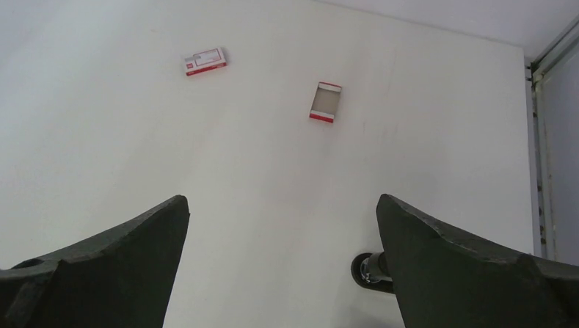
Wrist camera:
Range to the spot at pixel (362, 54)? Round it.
22 in.
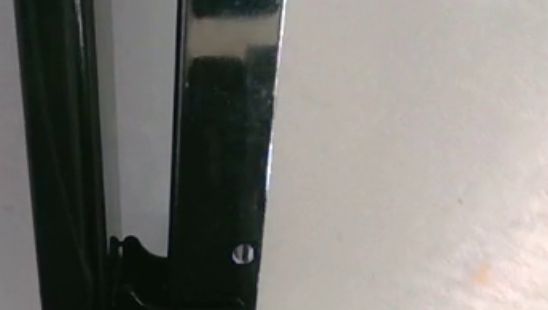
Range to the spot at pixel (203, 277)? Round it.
4 in.
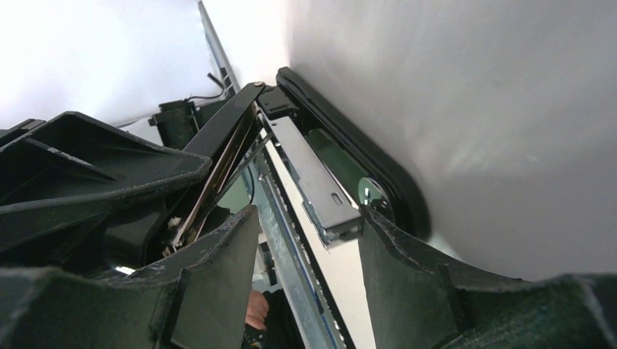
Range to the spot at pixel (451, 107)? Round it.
4 in.
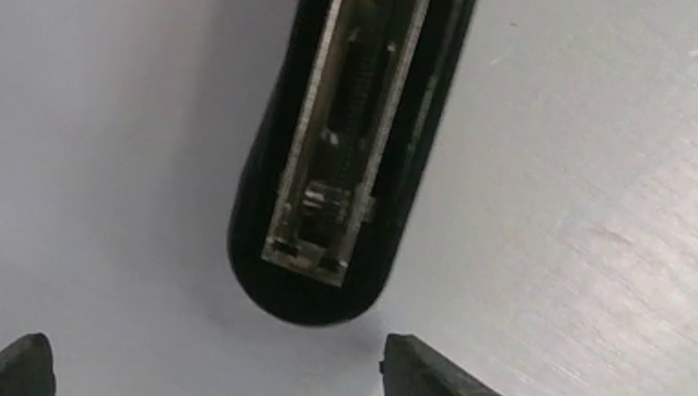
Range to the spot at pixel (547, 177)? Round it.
6 in.
